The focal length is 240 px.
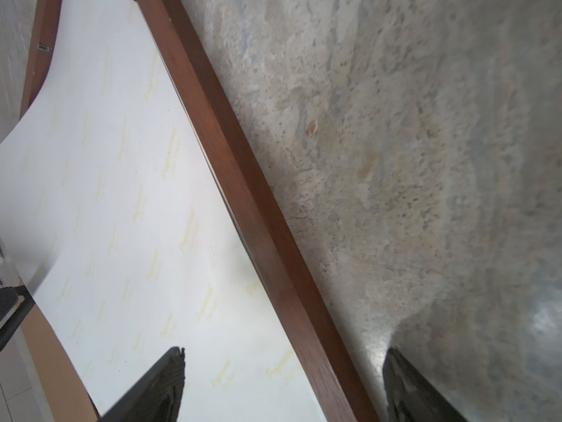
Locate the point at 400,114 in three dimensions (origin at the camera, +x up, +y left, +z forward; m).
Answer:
(0.032, -0.043, 0.086)

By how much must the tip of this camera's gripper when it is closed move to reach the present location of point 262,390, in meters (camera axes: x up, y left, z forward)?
(-0.034, 0.011, 0.031)

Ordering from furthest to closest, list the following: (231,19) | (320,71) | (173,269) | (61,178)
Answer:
(61,178) → (173,269) → (231,19) → (320,71)

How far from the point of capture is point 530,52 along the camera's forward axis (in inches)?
2.65

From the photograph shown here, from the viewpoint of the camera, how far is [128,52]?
0.490ft

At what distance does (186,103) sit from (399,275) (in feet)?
0.401

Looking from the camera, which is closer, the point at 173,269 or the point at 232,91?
the point at 232,91

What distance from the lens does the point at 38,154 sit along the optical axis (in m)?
0.247

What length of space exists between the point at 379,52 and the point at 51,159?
0.952 ft

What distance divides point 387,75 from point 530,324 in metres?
0.090

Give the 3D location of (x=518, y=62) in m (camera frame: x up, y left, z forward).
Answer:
(0.039, -0.068, 0.069)

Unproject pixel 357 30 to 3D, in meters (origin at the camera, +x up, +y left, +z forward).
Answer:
(0.062, -0.028, 0.090)

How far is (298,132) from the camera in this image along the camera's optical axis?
108 mm

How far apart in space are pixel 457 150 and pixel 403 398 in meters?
0.077

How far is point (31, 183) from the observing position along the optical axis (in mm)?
263

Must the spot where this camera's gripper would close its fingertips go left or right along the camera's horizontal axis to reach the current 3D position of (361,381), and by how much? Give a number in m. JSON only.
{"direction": "right", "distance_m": 0.036}

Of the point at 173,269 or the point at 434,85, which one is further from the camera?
the point at 173,269

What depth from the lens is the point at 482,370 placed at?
78 mm

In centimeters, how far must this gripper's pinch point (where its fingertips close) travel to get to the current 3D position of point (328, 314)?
2.9

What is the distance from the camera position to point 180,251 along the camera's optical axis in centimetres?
14.5

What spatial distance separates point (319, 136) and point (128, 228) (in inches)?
5.87

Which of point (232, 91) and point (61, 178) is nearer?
point (232, 91)

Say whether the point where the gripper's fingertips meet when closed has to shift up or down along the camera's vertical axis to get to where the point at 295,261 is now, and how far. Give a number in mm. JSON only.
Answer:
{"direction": "up", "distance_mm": 34}

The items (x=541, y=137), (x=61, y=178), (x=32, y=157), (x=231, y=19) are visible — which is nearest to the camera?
(x=541, y=137)

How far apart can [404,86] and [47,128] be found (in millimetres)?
298

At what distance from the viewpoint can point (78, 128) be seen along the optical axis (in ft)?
0.647

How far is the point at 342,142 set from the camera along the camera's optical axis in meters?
0.098
